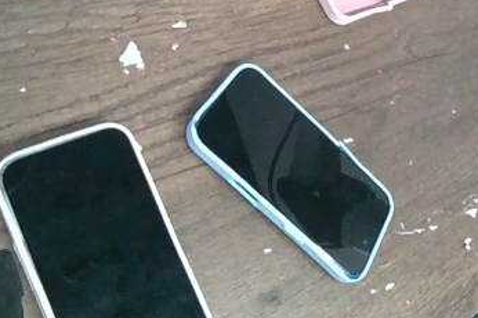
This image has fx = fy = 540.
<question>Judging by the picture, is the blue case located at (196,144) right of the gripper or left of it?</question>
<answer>Left</answer>
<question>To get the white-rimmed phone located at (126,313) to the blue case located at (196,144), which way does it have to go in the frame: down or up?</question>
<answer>Up</answer>
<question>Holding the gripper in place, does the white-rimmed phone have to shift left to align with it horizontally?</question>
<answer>No</answer>
